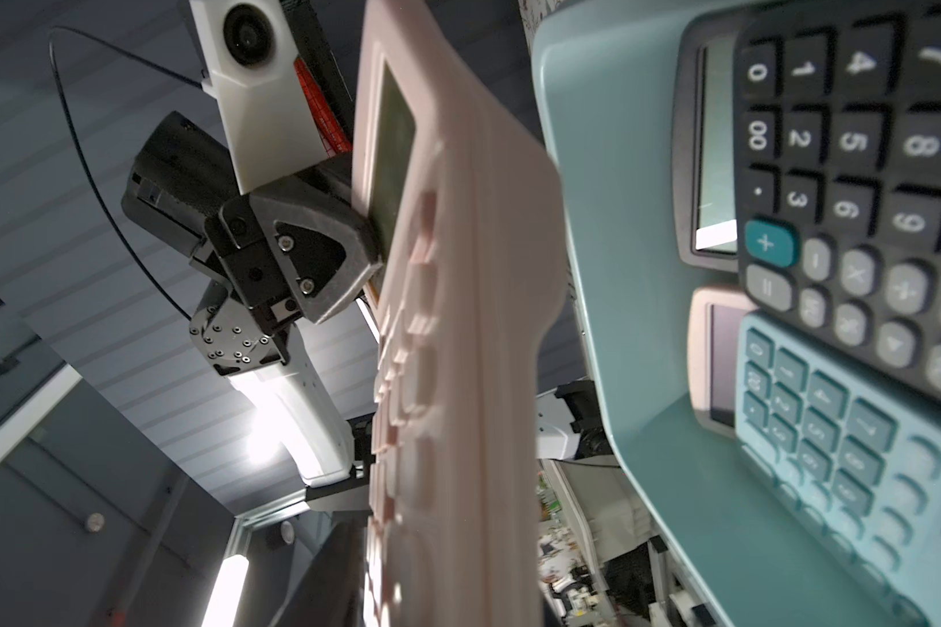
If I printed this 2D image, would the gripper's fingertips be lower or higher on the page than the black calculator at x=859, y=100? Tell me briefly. In the 2D image, the gripper's fingertips appear lower than the black calculator at x=859, y=100.
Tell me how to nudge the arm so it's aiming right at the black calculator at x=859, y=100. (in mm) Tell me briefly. Roughly 133 millimetres right and 91 millimetres up.
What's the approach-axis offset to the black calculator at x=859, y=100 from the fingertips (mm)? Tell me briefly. 72 millimetres from the fingertips.
